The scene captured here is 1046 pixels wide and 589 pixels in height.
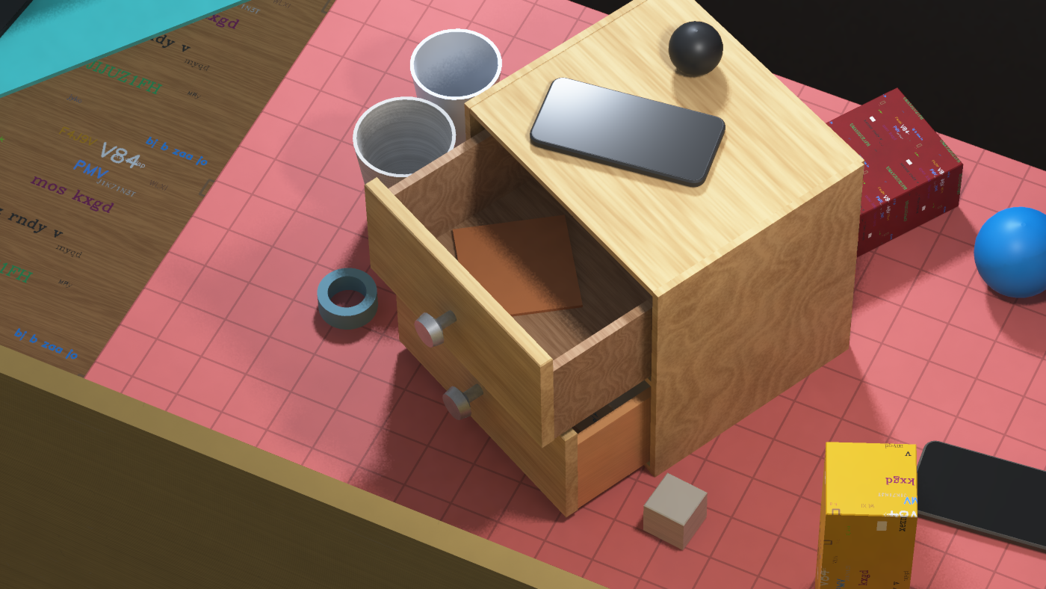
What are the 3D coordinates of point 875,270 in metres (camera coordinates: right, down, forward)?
(0.292, -0.020, 3.367)

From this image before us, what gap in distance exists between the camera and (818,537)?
3.212m

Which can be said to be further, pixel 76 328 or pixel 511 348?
pixel 76 328

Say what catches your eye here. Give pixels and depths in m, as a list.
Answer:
- tile (522, 264): 3.213 m
- phone (627, 131): 3.137 m

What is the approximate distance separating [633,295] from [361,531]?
56.6cm

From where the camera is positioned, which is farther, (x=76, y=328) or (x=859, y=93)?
(x=76, y=328)

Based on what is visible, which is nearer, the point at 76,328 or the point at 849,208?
the point at 849,208

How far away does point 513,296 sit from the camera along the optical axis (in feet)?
10.481

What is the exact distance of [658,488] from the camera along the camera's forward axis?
10.490 feet

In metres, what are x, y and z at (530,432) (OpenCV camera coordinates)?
(0.006, 0.106, 3.116)

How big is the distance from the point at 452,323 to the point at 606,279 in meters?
0.151

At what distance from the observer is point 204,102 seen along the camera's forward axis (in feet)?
15.171

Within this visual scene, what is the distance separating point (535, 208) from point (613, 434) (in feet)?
0.659

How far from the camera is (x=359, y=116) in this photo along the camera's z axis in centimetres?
347.2

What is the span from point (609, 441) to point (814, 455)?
0.182 m

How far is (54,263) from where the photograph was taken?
4491mm

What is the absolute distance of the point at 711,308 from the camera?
3119 millimetres

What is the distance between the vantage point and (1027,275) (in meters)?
3.297
